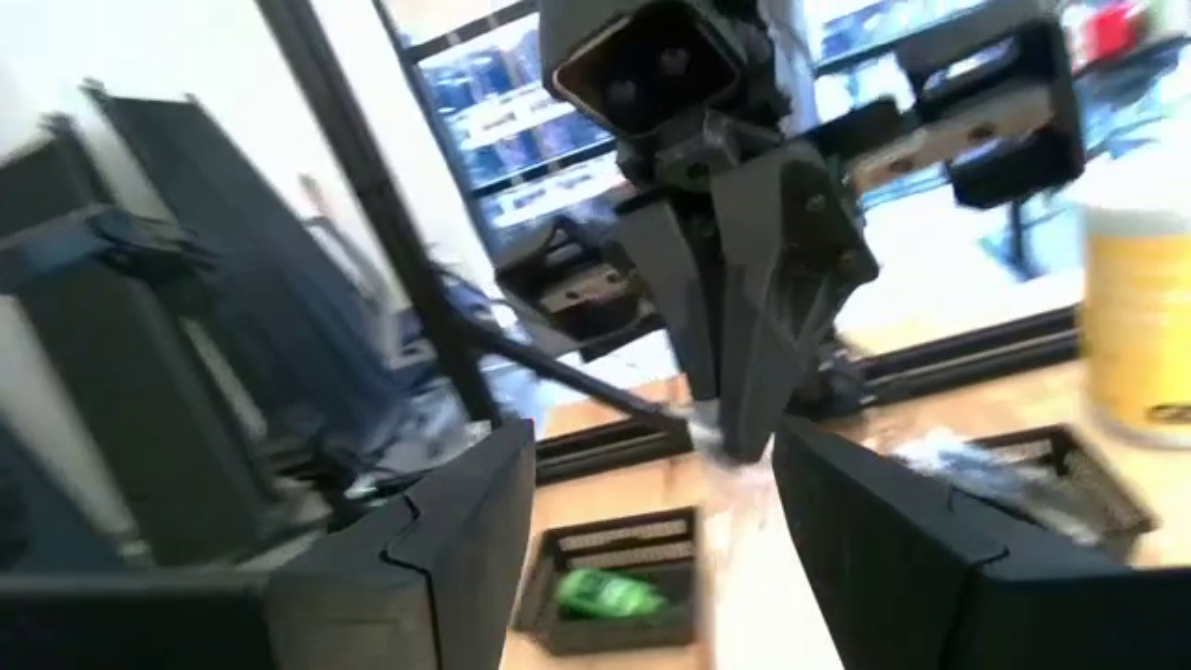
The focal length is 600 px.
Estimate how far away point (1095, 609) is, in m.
0.05
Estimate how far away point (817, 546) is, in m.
0.09
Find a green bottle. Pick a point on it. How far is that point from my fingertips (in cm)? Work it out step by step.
Where the fingertips would meet: at (666, 438), depth ≈ 10.9 cm
Green bottle: at (602, 594), depth ≈ 51.4 cm
Forward = object depth - fingertip depth = 51.4 - 10.9 = 40.5 cm
Right of the fingertips ≈ -1.5 cm
Down from the fingertips ≈ 20.3 cm
Distance = √(forward² + right² + down²) = √(40.5² + (-1.5)² + 20.3²) = 45.3 cm
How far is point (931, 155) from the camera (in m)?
0.16
